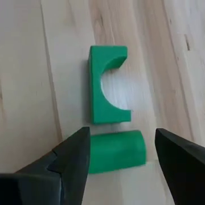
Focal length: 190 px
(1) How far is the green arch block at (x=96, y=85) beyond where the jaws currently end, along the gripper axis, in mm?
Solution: 40 mm.
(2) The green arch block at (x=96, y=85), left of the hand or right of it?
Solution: Left.
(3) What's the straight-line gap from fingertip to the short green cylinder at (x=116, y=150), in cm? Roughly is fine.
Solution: 3 cm.
